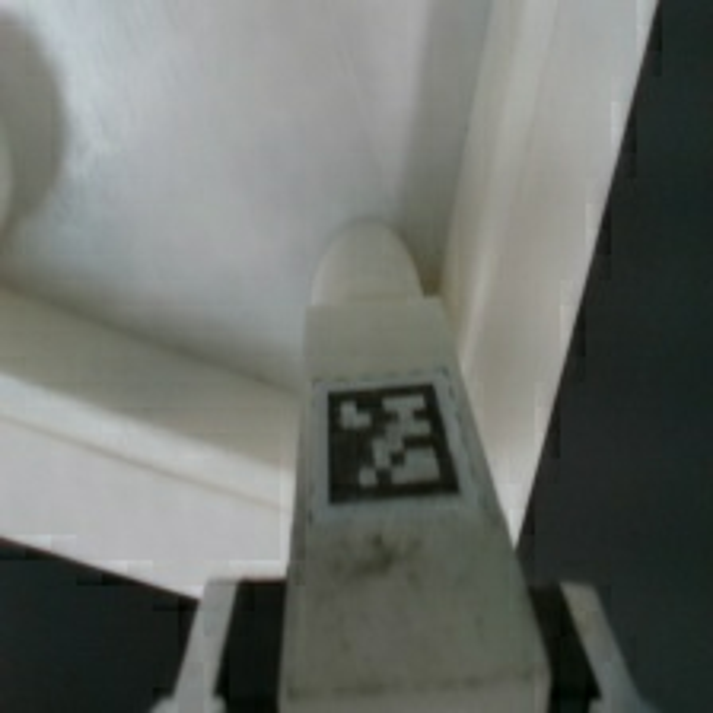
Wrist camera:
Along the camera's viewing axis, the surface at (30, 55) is 13 cm out.
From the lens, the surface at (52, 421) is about 13 cm away.
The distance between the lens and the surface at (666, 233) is 15 cm.
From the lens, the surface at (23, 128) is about 13 cm away.
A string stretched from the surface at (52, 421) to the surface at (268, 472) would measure 5 cm.
